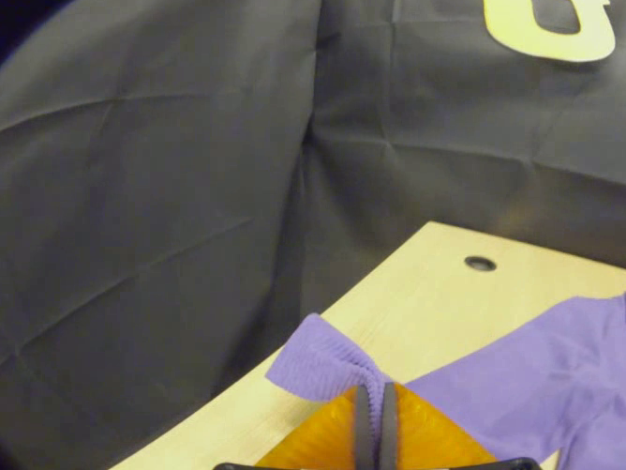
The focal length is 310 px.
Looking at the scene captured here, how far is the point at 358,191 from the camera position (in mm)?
878

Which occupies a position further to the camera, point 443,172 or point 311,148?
point 311,148

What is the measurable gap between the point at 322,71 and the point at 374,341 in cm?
88.1

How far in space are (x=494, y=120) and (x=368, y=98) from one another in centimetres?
35.2

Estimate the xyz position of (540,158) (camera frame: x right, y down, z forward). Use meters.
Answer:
(0.479, -0.209, 0.497)

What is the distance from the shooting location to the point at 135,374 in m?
0.589

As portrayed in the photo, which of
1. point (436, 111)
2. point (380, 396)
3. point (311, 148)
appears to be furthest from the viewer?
point (311, 148)

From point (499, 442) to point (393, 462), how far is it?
176mm

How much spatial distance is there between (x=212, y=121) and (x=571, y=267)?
90.8cm

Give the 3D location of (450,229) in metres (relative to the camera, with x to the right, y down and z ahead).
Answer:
(0.338, -0.021, 0.688)

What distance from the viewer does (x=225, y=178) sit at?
29.45 inches

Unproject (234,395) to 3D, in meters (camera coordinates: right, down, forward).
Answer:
(-0.092, 0.186, 0.268)

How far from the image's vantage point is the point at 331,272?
106.5 centimetres

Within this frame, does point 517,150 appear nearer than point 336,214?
Yes

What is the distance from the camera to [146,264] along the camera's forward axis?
619mm

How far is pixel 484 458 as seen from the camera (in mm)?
59

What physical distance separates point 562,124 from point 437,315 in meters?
0.544

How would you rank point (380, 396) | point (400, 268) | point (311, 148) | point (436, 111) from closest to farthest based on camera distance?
1. point (380, 396)
2. point (400, 268)
3. point (436, 111)
4. point (311, 148)

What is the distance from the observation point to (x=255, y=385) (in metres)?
0.283

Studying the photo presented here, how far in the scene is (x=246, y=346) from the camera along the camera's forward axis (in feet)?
2.960

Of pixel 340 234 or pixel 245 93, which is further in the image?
pixel 340 234

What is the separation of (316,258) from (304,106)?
0.602 metres

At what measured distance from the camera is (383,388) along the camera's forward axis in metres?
0.124
